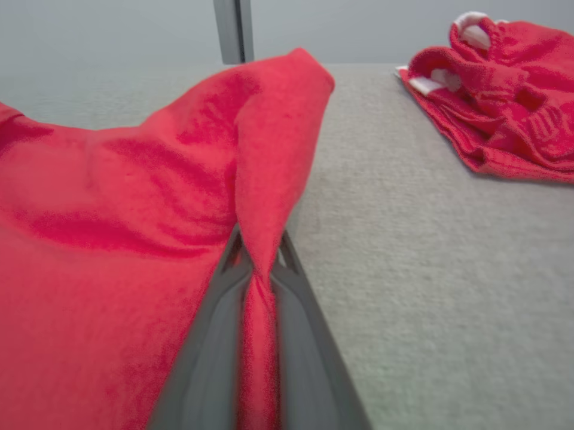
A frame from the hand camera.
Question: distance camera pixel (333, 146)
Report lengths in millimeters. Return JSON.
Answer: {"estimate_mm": 182}

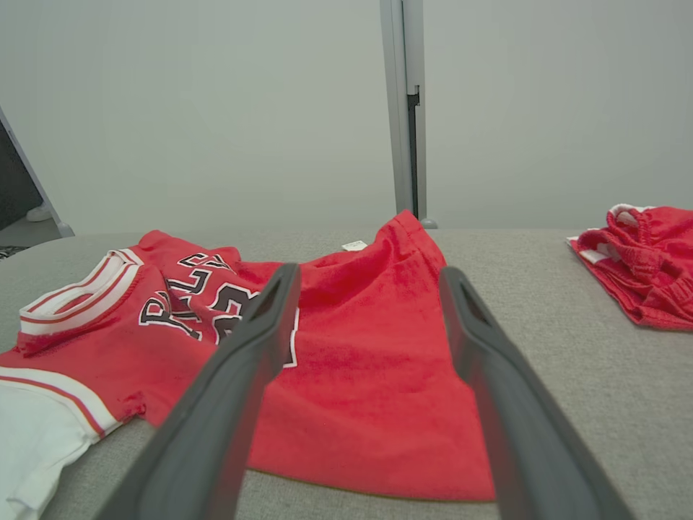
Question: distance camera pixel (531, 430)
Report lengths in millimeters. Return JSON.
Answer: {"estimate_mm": 61}

